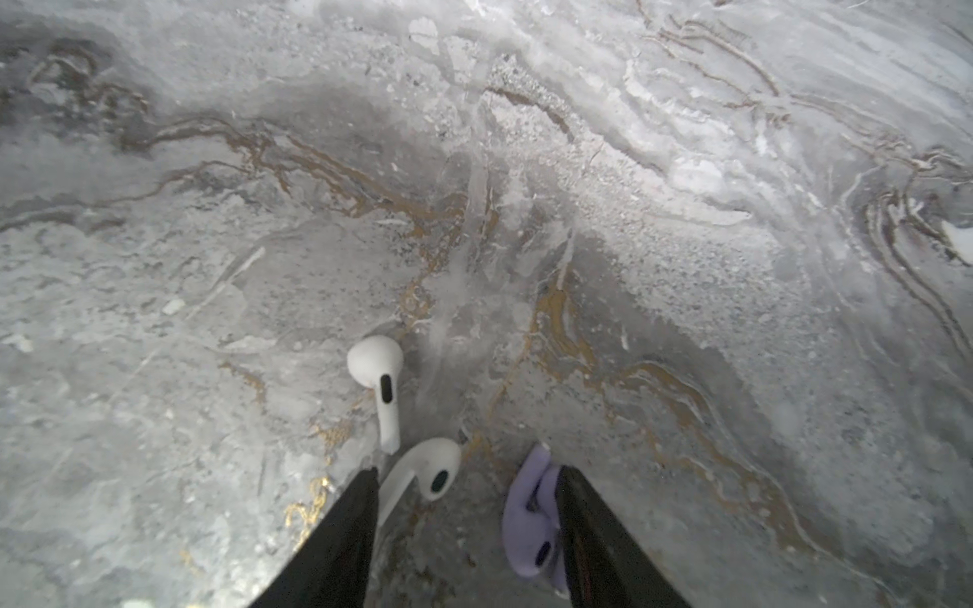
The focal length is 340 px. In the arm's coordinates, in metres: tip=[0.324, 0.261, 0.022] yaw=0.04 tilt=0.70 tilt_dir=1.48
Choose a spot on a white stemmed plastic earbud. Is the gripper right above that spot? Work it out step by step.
White stemmed plastic earbud: pixel (376, 357)
Where the gripper would land: (460, 475)
Gap right in the image ≈ -0.027 m
Gap up in the image ≈ 0.034 m
Image right, in the arm's axes = (cos(yaw), sin(yaw)) = (cos(0.04), sin(0.04)) = (0.999, 0.040)
Image up, in the arm's axes = (-sin(yaw), cos(yaw)) = (-0.040, 0.999)
Move = gap right · image right + gap up · image up = -0.027 · (0.999, 0.040) + 0.034 · (-0.040, 0.999) = (-0.028, 0.033) m
Goal = tip + move = (0.324, 0.261) + (-0.028, 0.033) = (0.296, 0.294) m
Length of the move = √((-0.028)² + 0.033²) = 0.043 m
Lined up (within 0.02 m)? 0.043 ≥ 0.02, so no
